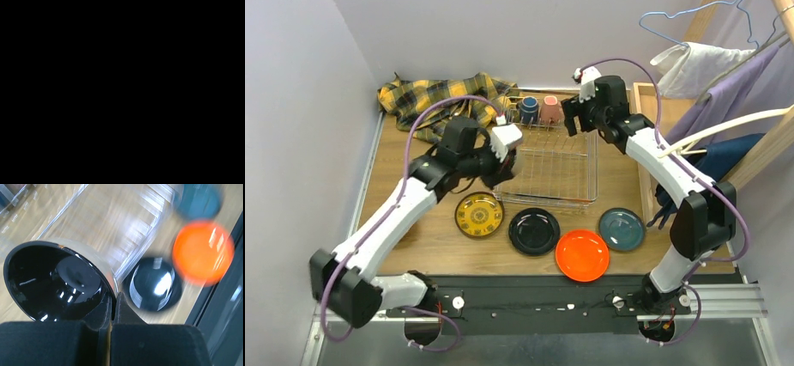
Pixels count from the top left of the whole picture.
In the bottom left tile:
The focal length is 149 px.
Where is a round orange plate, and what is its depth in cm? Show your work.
Location: (203, 252)
Endpoints: (176, 237), (228, 267)
Apparent size = sqrt((228 - 176)^2 + (267 - 237)^2) = 60 px
Actual size: about 15.3 cm
Distance from the camera = focal length * actual size / apparent size = 149 * 15.3 / 60 = 38.0 cm
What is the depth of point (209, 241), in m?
0.38
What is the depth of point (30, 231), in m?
0.38
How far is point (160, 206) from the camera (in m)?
0.40
